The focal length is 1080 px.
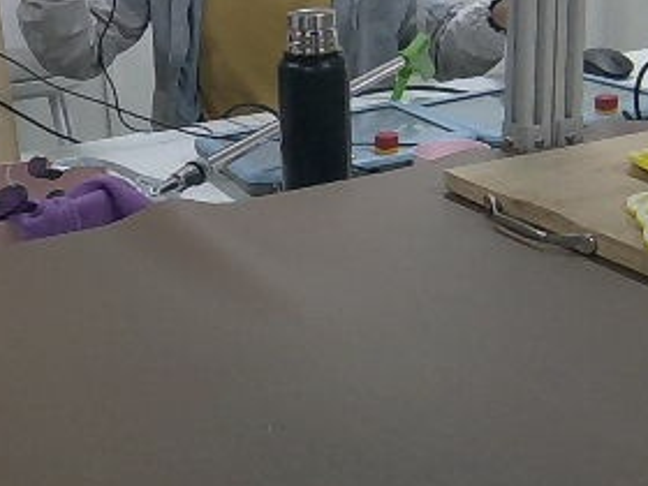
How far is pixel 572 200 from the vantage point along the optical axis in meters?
0.793

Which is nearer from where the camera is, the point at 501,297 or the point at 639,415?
the point at 639,415

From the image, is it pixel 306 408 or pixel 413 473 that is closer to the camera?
pixel 413 473

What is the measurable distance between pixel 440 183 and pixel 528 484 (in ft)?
1.463

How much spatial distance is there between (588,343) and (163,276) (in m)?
0.283

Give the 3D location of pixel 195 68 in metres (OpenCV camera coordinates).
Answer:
(-0.205, -0.280, 1.709)

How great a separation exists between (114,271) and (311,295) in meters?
0.146

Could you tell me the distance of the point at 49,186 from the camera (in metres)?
0.995

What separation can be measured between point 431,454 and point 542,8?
528 mm

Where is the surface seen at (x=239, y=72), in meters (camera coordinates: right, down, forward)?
(-0.133, -0.269, 1.692)

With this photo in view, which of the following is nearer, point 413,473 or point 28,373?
point 413,473

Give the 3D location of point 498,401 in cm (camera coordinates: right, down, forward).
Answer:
(8.7, 8.0, 55.8)

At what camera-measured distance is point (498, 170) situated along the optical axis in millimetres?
874

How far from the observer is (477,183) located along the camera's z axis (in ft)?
2.768

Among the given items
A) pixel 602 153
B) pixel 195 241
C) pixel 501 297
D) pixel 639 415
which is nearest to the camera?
pixel 639 415

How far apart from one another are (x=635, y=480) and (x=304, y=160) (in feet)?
2.017

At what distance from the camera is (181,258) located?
766 mm

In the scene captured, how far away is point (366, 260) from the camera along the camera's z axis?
0.748 metres

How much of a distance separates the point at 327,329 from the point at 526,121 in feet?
1.272

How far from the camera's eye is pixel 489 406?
1.817 ft

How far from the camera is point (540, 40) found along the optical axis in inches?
36.90

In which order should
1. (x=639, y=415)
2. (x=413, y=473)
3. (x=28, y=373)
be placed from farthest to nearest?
(x=28, y=373) → (x=639, y=415) → (x=413, y=473)

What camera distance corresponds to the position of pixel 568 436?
0.526 metres
